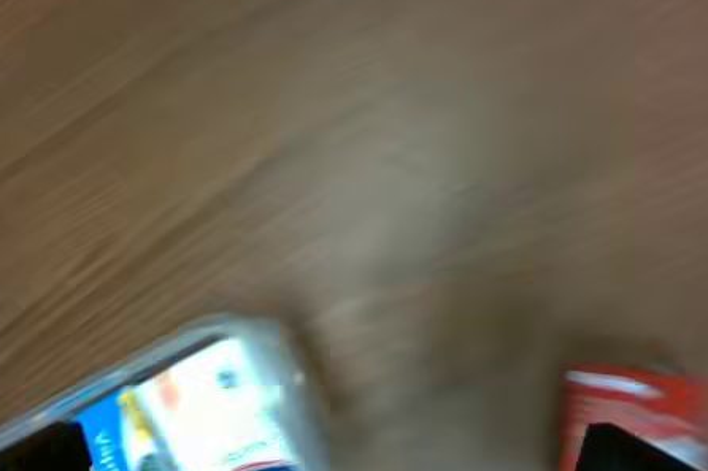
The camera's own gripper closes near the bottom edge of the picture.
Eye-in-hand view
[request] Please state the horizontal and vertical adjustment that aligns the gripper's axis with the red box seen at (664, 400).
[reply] 19.2 cm to the right / 12.1 cm down
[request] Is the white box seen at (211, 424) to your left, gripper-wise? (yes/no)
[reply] Yes
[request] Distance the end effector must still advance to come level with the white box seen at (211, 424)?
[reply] 18.4 cm
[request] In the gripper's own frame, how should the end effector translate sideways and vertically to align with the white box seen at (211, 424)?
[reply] 7.4 cm to the left / 16.0 cm down
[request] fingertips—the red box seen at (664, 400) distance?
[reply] 27.8 cm
